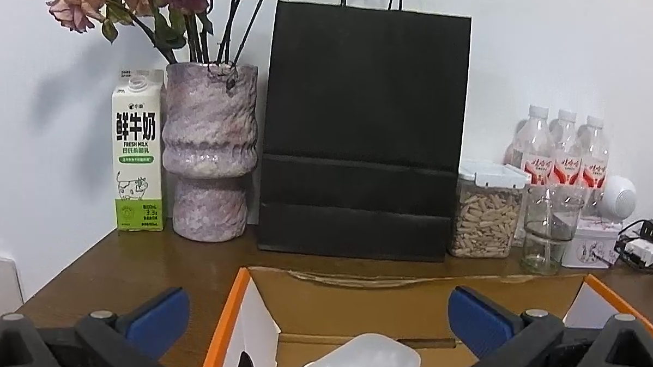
For the milk carton at pixel column 136, row 101 to be kept by the crop, which half of the frame should be trimmed off, right or left?
right
Should the operator aim the camera further left or right to frame the milk carton at pixel column 136, row 101 in the middle?
left
